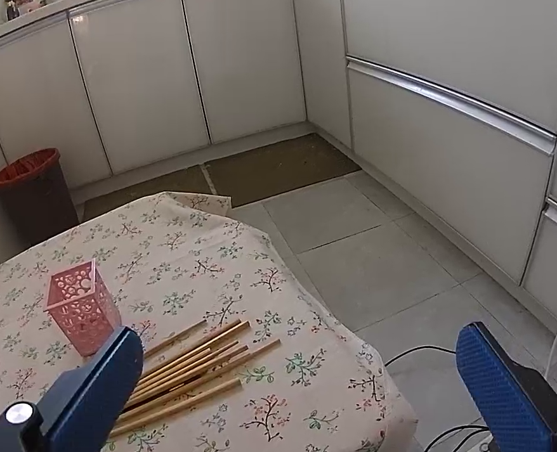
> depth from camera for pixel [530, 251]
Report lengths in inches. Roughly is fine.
25 in
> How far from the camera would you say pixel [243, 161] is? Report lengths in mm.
1513 mm
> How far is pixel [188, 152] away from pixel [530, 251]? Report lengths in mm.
1242 mm
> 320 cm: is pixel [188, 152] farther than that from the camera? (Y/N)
N
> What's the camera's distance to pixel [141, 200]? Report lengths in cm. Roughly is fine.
79 cm
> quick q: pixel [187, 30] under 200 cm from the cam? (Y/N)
Y
